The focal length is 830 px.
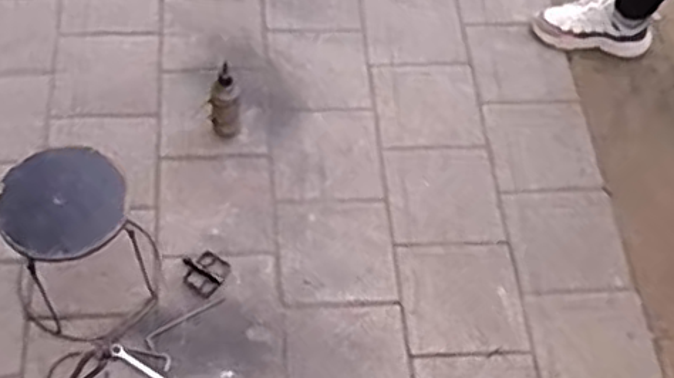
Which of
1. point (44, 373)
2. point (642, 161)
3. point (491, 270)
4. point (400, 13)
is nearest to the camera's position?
point (44, 373)

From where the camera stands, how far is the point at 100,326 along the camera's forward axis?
1.567 meters

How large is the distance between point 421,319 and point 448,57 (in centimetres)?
68.8

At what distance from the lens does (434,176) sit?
185.1 centimetres

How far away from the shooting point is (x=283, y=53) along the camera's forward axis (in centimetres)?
198.9

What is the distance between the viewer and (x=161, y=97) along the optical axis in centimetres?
189.4

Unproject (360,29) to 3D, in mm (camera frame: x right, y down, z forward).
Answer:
(56, -393, 2066)

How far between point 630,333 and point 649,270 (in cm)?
15.4

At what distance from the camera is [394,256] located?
5.687 feet

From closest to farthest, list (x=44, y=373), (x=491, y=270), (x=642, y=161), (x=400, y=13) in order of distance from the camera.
(x=44, y=373), (x=491, y=270), (x=642, y=161), (x=400, y=13)

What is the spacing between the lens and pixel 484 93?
6.480 feet

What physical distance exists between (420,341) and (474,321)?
12.2 centimetres

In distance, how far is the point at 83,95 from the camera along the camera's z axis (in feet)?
6.144

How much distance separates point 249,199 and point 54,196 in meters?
0.483

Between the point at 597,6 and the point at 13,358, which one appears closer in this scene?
the point at 13,358

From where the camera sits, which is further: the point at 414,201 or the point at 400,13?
the point at 400,13

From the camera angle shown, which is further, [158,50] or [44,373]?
[158,50]

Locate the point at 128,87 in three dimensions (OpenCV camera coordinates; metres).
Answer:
(-0.480, -0.234, 1.896)

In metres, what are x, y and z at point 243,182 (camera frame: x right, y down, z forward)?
(-0.203, -0.014, 1.791)

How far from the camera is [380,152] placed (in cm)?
187.0

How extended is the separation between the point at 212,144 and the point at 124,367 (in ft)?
1.778

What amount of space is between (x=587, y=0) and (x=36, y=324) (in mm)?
1463

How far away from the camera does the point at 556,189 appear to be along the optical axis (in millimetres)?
1876
